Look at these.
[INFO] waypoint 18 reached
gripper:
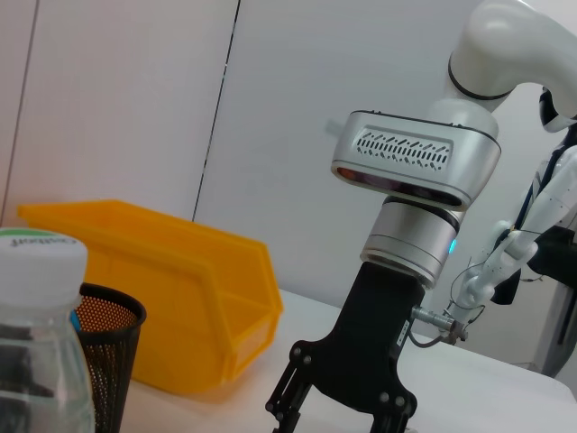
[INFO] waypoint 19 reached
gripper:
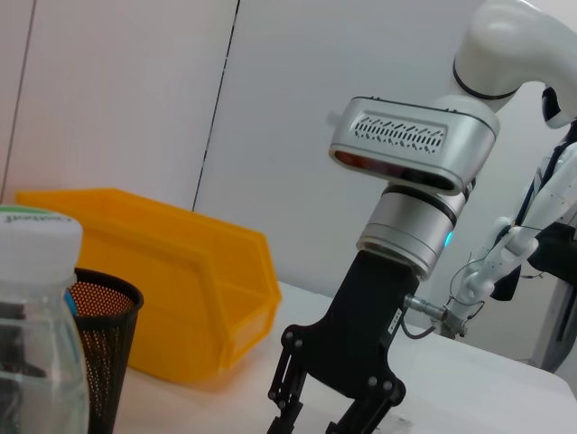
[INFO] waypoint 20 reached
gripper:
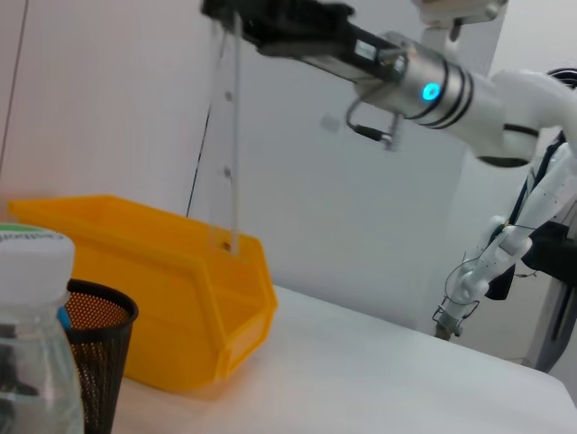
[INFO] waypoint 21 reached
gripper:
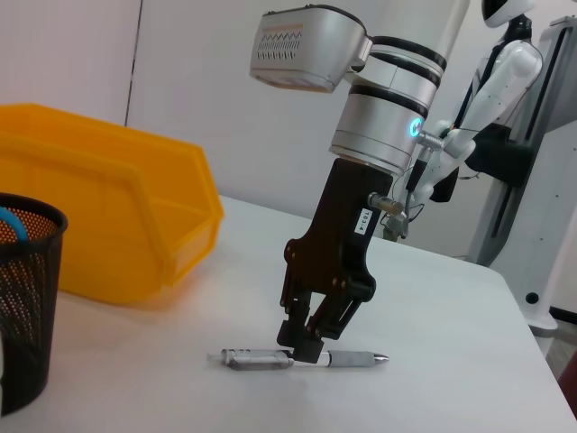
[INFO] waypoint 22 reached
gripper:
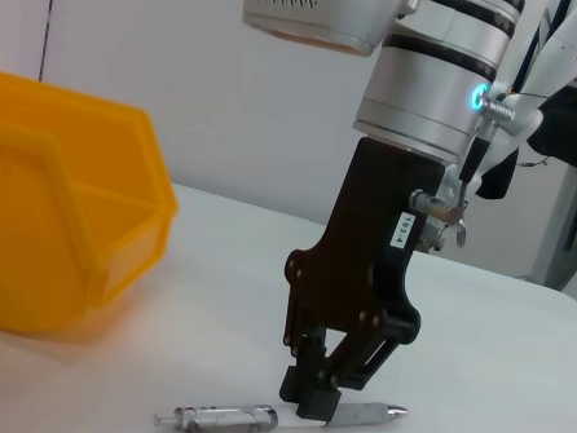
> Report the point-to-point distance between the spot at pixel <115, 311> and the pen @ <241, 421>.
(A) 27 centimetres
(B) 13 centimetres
B
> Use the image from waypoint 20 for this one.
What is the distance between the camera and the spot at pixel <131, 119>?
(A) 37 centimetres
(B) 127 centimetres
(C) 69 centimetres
C
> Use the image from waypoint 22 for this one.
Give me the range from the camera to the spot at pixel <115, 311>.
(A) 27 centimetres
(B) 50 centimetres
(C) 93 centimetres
B
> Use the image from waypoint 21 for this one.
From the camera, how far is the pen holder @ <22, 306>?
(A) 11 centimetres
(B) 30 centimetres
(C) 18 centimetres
B
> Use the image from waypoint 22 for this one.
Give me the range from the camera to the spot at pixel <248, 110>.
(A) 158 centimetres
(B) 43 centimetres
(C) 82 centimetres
C
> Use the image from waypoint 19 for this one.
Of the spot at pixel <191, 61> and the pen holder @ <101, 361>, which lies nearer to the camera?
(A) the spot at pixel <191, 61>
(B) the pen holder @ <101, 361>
B
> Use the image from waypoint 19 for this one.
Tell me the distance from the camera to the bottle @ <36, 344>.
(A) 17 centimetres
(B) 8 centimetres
A
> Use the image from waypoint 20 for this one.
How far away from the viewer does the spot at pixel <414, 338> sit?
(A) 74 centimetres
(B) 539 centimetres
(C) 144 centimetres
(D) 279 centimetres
A
